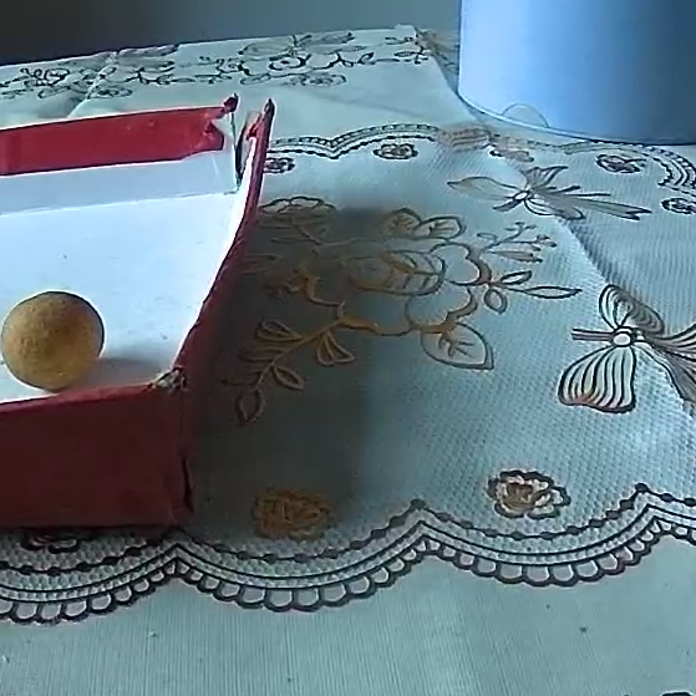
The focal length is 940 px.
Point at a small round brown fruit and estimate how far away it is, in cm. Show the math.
Position in the image: (54, 334)
Edges: (14, 375), (87, 302)
Size in the image = sqrt((87 - 14)^2 + (375 - 302)^2) = 103 px
Physical size ≈ 2.6 cm
Depth = focal length * physical size / size in the image = 940 * 2.6 / 103 = 23.7 cm
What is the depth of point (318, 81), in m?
0.481
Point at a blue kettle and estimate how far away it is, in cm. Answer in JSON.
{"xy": [614, 14], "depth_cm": 37.2}
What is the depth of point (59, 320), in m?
0.223
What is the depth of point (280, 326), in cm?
26.4
